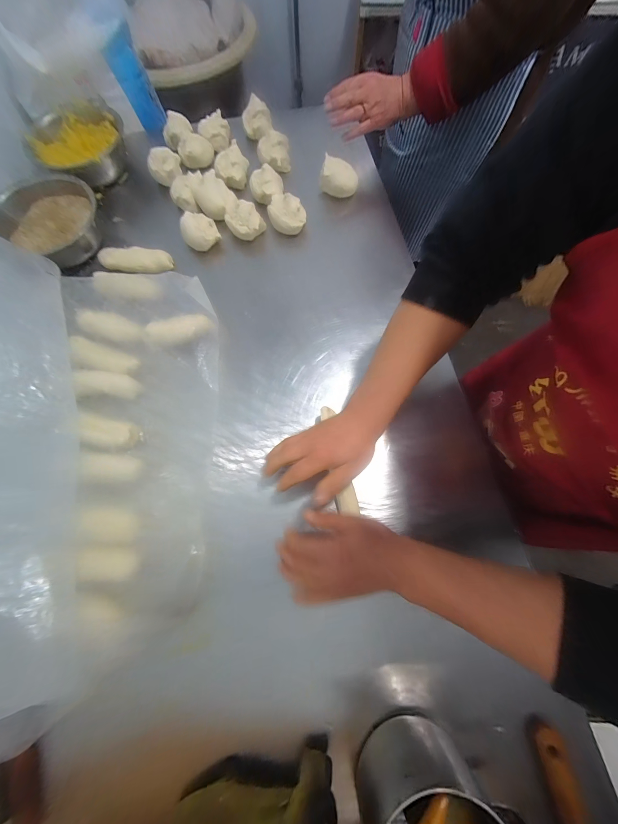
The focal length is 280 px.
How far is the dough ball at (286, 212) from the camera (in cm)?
56.7
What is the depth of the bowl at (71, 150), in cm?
61.1
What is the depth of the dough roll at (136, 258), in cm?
54.4
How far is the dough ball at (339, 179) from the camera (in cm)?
58.9
